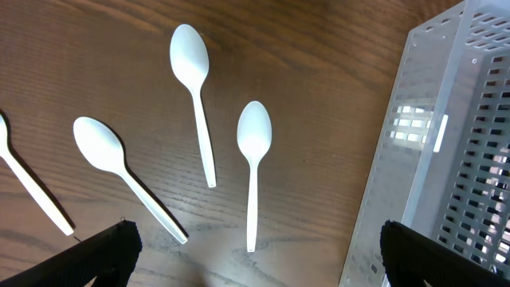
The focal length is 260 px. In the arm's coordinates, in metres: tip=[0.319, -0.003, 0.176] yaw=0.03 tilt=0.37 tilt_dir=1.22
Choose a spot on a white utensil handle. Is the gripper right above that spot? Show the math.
White utensil handle: at (36, 191)
Spot straight below the gripper: (230, 155)
Offset right in the image: about -0.198 m
Offset up in the image: about -0.035 m
Image right, in the arm's axes = (cos(yaw), sin(yaw)) = (cos(0.03), sin(0.03)) = (1.000, 0.030)
Image up, in the arm's axes = (-sin(yaw), cos(yaw)) = (-0.030, 1.000)
Move = offset right * image right + offset up * image up = -0.198 * (1.000, 0.030) + (-0.035) * (-0.030, 1.000) = (-0.197, -0.041) m
Target = tip + move = (0.319, -0.003) + (-0.197, -0.041) = (0.122, -0.044) m
Length of the move = sqrt((-0.197)^2 + (-0.041)^2) = 0.201 m
Lined up (within 0.02 m)? 0.201 >= 0.02, so no
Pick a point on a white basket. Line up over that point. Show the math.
White basket: at (438, 190)
Spot straight below the gripper: (230, 155)
Offset right in the image: about 0.254 m
Offset up in the image: about -0.046 m
Image right, in the arm's axes = (cos(yaw), sin(yaw)) = (cos(0.03), sin(0.03)) = (1.000, 0.030)
Image up, in the arm's axes = (-sin(yaw), cos(yaw)) = (-0.030, 1.000)
Move = offset right * image right + offset up * image up = 0.254 * (1.000, 0.030) + (-0.046) * (-0.030, 1.000) = (0.255, -0.038) m
Target = tip + move = (0.319, -0.003) + (0.255, -0.038) = (0.574, -0.041) m
Length of the move = sqrt(0.255^2 + (-0.038)^2) = 0.258 m
Lined up to begin with (within 0.02 m)? 0.258 >= 0.02, so no
